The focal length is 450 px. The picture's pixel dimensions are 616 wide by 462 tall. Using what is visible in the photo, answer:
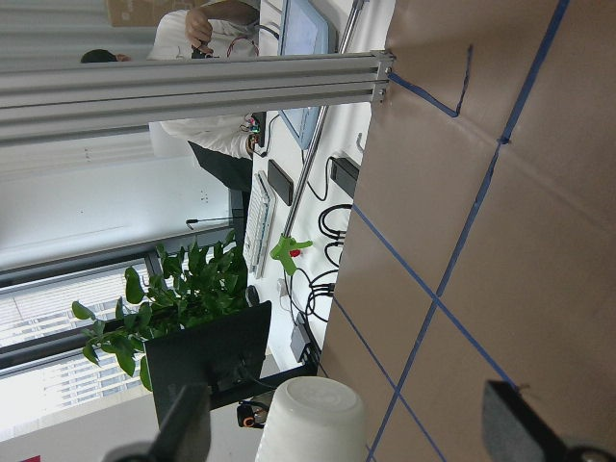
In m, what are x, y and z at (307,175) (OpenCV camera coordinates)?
(-0.006, -0.121, 0.975)

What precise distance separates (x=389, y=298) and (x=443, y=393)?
0.17 m

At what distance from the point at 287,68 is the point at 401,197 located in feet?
0.82

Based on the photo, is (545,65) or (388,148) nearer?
(545,65)

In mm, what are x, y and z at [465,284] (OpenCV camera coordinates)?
(200, 69, 578)

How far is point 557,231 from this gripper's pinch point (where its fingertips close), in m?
0.37

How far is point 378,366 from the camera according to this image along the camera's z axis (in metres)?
0.83

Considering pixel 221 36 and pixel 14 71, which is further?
pixel 221 36

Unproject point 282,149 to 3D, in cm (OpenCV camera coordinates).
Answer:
(-7.5, -22.2, 122.0)

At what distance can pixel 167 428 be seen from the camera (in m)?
0.12

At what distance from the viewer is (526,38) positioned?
0.43 meters

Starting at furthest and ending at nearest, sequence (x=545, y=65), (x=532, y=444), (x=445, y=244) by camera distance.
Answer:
(x=445, y=244)
(x=545, y=65)
(x=532, y=444)

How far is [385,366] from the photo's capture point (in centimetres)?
80.9

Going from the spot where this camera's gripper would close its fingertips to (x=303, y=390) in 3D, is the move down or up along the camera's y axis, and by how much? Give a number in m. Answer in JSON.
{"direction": "down", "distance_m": 0.042}

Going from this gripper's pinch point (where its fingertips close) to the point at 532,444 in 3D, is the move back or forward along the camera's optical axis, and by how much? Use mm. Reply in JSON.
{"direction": "back", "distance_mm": 49}

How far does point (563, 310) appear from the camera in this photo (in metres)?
0.46

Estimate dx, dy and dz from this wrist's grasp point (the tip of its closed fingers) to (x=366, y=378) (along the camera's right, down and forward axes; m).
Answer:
(0.099, 0.235, 0.726)

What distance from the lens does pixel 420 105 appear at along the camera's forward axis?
0.58 m

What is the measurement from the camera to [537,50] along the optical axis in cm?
42.4

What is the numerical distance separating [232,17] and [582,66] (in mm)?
1283

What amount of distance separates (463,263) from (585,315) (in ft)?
0.53

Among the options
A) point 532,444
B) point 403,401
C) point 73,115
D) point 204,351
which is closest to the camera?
point 532,444

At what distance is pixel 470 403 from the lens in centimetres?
61.7

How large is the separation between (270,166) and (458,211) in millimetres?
814

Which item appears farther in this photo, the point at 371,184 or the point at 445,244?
the point at 371,184

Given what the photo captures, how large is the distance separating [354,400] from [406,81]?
1.491 ft

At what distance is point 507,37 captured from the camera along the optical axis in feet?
1.48
